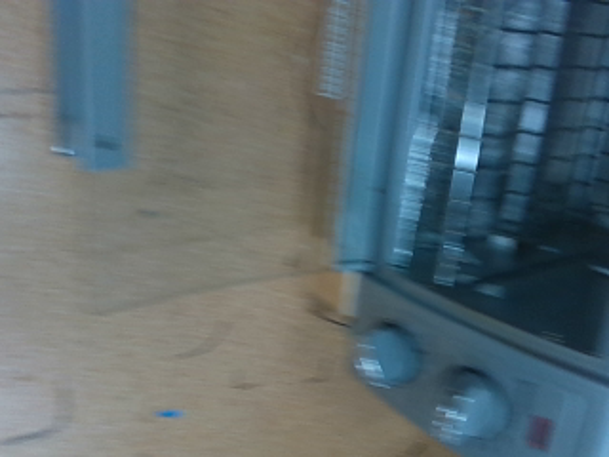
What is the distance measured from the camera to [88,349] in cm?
37.9

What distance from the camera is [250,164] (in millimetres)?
396

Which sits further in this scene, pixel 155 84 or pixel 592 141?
pixel 592 141

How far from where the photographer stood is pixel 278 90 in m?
0.389

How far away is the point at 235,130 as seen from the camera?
1.255 ft

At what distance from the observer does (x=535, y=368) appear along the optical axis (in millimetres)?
292

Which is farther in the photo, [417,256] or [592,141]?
[592,141]

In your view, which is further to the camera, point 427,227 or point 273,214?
point 273,214

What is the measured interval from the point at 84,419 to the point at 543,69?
15.35 inches

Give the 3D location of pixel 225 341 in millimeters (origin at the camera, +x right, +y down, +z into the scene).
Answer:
(-66, 86, 434)

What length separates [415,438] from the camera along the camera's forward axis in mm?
594

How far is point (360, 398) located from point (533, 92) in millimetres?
301

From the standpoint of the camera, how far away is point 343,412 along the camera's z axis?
526 millimetres

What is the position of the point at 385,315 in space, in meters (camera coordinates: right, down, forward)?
(0.045, 0.056, 0.367)

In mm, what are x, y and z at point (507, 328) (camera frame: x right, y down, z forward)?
(102, 54, 308)

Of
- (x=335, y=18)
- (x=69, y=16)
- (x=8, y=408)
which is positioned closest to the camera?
(x=69, y=16)

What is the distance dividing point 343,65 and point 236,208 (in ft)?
0.412

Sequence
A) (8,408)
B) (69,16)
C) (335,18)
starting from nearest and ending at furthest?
(69,16)
(335,18)
(8,408)

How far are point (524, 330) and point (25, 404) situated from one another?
303mm

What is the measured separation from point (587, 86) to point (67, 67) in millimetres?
348

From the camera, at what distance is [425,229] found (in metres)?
0.374

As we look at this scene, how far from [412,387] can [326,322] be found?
136mm

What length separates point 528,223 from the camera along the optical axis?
0.443 m
